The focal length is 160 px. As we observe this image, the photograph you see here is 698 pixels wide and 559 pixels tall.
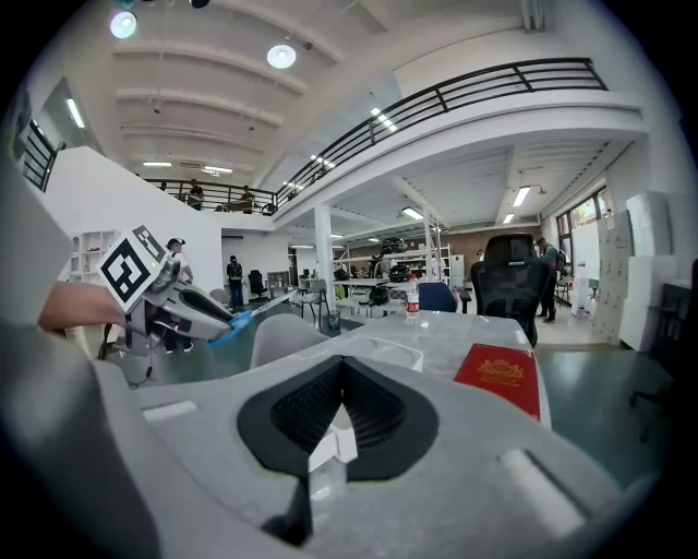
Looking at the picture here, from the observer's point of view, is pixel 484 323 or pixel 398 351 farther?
pixel 484 323

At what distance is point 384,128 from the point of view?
215.6 centimetres

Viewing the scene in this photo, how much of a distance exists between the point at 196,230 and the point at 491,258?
13.229 ft

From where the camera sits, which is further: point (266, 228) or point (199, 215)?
point (266, 228)

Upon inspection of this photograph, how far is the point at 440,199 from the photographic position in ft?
11.315

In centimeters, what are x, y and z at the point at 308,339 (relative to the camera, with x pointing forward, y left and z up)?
(81.9, 19.7, -32.7)

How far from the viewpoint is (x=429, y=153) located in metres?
1.639

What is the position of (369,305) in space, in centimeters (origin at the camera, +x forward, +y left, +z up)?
(256.3, -36.7, -45.7)

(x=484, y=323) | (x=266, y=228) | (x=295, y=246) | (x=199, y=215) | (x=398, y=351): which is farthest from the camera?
(x=295, y=246)

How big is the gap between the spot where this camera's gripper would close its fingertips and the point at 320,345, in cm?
54.0

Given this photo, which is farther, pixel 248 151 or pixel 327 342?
pixel 248 151

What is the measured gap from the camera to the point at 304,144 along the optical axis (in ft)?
15.514

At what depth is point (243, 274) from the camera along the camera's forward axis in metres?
4.942

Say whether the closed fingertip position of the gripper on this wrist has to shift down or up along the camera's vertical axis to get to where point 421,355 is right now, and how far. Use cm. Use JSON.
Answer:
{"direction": "down", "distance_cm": 12.1}

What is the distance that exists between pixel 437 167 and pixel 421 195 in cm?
111.7

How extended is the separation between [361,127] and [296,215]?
2436mm

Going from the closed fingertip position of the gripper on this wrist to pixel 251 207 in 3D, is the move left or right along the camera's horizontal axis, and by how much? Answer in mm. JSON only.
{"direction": "left", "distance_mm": 2989}

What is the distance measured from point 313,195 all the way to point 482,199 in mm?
4017

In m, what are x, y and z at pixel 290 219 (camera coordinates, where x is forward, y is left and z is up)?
(4.113, 1.453, 1.480)

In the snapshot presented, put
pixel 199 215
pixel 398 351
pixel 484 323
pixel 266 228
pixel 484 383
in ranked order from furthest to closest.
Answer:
pixel 266 228, pixel 199 215, pixel 484 323, pixel 398 351, pixel 484 383

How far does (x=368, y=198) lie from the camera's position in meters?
3.559

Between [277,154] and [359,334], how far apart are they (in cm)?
628.4

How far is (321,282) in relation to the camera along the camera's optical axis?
3.102 m

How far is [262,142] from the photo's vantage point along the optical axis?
4.697 m

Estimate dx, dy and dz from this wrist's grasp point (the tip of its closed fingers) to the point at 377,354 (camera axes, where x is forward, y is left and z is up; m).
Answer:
(0.245, -0.080, -0.125)

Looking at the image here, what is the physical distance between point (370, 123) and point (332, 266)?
109.33 inches

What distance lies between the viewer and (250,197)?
4634 mm
